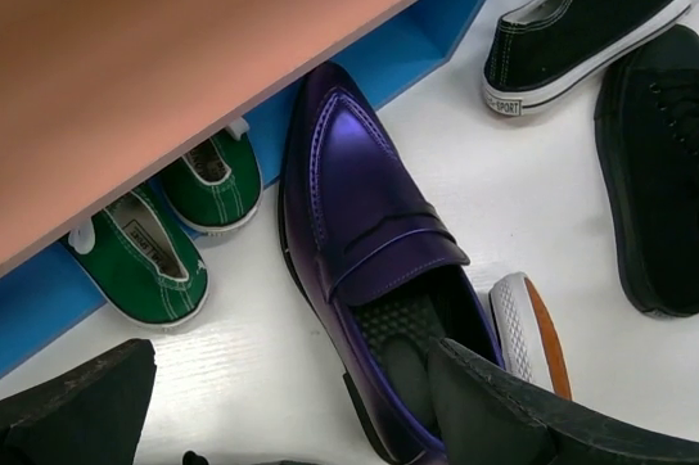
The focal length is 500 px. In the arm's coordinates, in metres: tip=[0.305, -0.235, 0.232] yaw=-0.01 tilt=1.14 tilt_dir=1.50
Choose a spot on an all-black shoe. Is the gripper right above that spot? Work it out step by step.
All-black shoe: at (658, 95)
Spot straight below the gripper: (263, 392)
Error right in the picture: about 0.308 m
Error up in the picture: about 0.226 m
Picture right, in the arm's axes = (cos(yaw), sin(yaw)) = (cos(-0.01), sin(-0.01)) = (1.000, -0.010)
Picture up, in the arm's axes = (-sin(yaw), cos(yaw)) = (0.010, 1.000)
Move = error right * picture right + error up * picture up = 0.308 * (1.000, -0.010) + 0.226 * (0.010, 1.000) = (0.310, 0.223) m
Target = tip + move = (0.305, -0.235) + (0.310, 0.223) = (0.615, -0.012) m
Distance to move = sqrt(0.310^2 + 0.223^2) = 0.382 m
Lined up (within 0.02 m)? 0.382 >= 0.02, so no
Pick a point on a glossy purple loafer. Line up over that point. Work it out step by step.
Glossy purple loafer: at (375, 262)
Spot straight below the gripper: (263, 392)
Error right in the picture: about 0.063 m
Error up in the picture: about 0.072 m
Picture right, in the arm's axes = (cos(yaw), sin(yaw)) = (cos(-0.01), sin(-0.01)) = (1.000, -0.010)
Picture up, in the arm's axes = (-sin(yaw), cos(yaw)) = (0.010, 1.000)
Move = error right * picture right + error up * picture up = 0.063 * (1.000, -0.010) + 0.072 * (0.010, 1.000) = (0.064, 0.071) m
Target = tip + move = (0.305, -0.235) + (0.064, 0.071) = (0.369, -0.164) m
Distance to move = sqrt(0.064^2 + 0.071^2) = 0.096 m
Already lined up (within 0.02 m)? 0.096 >= 0.02, so no
